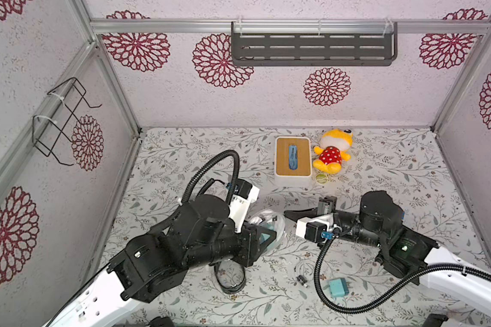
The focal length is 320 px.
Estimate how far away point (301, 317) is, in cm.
81.0
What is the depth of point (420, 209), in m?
1.019
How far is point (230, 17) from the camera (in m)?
0.939
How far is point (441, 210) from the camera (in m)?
1.016
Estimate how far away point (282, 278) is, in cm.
87.4
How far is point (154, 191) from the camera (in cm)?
105.3
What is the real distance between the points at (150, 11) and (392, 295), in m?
0.943
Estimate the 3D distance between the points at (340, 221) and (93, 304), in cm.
42.3
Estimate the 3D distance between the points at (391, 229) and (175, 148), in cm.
86.2
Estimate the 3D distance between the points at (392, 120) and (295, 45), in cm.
55.2
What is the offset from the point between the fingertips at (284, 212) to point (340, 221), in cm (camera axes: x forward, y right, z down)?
-6.2, 10.5, 0.6
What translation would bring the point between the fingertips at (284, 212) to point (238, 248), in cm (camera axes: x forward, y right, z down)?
-12.0, -8.6, 4.3
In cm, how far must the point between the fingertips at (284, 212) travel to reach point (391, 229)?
22.2
